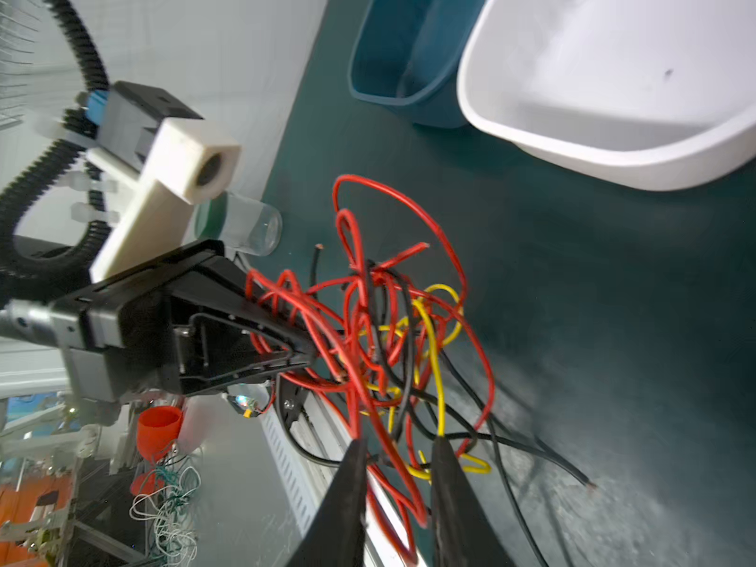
Getting the white tub seen at (645,93) to the blue bin seen at (402,73) means moving it which way on screen, right or left?
Options: right | left
Answer: left
When the white tub seen at (645,93) is moved over to the blue bin seen at (402,73), does it end up farther from the camera or closer to it?
Options: farther | closer
Answer: farther
So the gripper's too close to the white tub seen at (645,93) — which way should it move in the image, up or down?
Options: up | down
Answer: down
